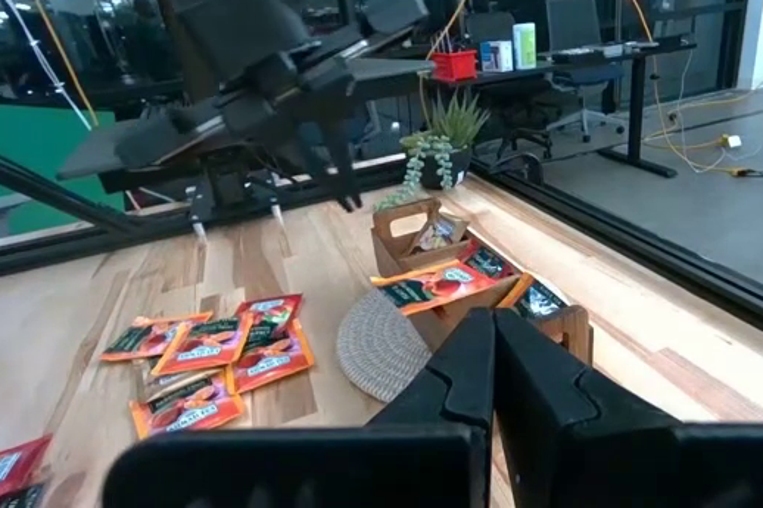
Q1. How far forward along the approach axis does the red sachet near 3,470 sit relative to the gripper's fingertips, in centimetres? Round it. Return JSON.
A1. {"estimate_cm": 14}

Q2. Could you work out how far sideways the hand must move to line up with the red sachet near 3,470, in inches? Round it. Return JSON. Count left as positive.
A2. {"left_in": 12}

